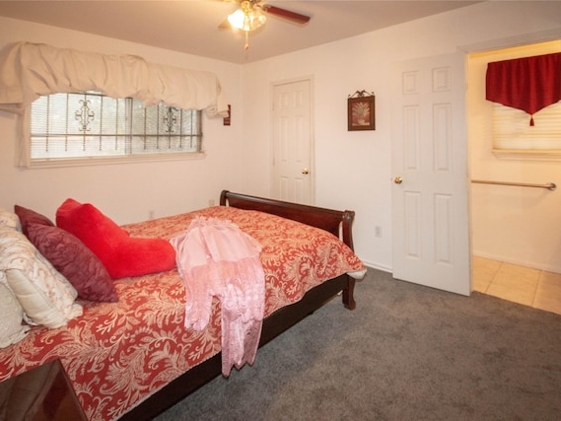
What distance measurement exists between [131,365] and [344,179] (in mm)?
2891

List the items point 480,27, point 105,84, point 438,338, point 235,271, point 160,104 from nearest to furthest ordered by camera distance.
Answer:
point 235,271 → point 438,338 → point 480,27 → point 105,84 → point 160,104

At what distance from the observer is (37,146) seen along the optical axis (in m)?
3.31

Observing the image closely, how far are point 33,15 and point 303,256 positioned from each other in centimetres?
318

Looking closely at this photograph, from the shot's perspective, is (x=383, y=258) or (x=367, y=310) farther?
(x=383, y=258)

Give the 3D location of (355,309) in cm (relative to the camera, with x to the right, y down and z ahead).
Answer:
(62, 81, 268)

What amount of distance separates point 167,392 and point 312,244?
3.93 feet

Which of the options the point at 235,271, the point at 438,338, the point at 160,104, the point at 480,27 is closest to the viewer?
the point at 235,271

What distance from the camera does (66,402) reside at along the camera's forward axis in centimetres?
84

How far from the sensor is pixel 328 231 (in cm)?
270

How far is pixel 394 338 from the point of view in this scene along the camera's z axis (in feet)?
7.37

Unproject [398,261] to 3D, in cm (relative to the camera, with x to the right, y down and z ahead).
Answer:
(119, 52, 327)

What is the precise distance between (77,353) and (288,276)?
1098 mm

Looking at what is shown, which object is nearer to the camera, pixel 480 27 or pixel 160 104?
pixel 480 27

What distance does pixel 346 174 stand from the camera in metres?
3.70

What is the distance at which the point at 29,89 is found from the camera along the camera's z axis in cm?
296

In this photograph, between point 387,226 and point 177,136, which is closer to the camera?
point 387,226

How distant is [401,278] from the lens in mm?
3258

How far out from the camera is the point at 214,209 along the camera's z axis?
3.42 m

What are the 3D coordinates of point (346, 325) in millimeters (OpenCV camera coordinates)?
(493, 856, 2432)

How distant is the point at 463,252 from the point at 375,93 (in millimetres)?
1793

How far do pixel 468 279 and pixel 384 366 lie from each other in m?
1.39

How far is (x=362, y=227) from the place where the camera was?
3.65 m
